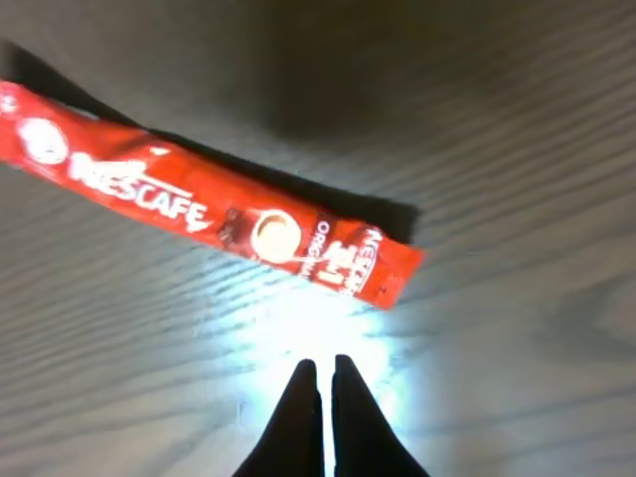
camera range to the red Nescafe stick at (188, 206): 14.9 cm
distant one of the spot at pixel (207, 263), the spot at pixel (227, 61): the spot at pixel (207, 263)
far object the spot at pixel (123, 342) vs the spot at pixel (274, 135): the spot at pixel (123, 342)
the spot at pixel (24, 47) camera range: 14.2 cm
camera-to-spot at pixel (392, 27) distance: 14.0 cm
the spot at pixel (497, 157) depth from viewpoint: 15.3 cm
